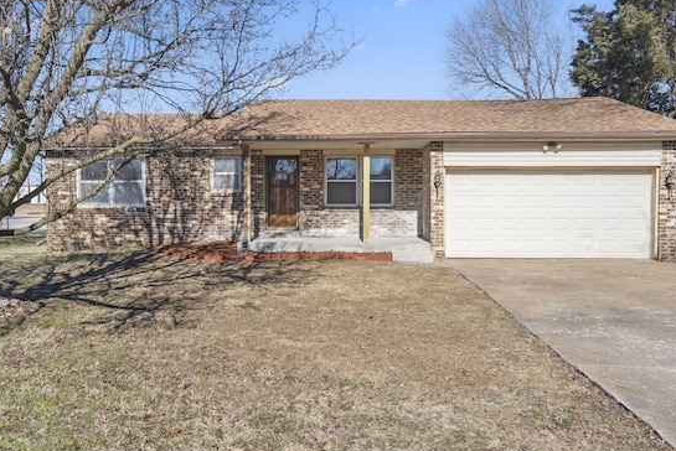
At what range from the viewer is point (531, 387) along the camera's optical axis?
3.93 metres

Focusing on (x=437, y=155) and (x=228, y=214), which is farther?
(x=228, y=214)

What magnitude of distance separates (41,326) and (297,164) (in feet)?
27.9

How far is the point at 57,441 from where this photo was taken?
3.08 meters

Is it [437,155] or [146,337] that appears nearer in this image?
[146,337]

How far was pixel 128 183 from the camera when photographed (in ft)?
43.9

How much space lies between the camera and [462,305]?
22.2 feet

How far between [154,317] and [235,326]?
113 centimetres

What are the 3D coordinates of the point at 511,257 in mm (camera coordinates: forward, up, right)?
(11522, -748, 4135)

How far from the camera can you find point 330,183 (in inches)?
521

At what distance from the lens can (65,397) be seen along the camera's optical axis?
3732 mm

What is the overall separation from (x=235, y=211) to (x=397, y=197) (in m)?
4.44

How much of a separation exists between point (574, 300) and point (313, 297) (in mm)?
3875

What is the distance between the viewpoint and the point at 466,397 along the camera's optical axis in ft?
12.3

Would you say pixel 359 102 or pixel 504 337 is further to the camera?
pixel 359 102

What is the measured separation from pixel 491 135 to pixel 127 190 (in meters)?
9.64

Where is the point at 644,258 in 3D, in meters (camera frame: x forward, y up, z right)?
(11.35, -0.77, 7.21)

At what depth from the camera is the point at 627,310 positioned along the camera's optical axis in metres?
6.59

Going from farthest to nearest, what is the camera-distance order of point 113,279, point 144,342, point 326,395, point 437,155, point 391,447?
point 437,155 → point 113,279 → point 144,342 → point 326,395 → point 391,447

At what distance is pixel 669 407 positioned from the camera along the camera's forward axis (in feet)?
11.6

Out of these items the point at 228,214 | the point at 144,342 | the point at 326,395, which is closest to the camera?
the point at 326,395

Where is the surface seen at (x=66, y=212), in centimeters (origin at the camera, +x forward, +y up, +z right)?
(606, 16, -336)

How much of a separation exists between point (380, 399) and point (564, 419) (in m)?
1.30
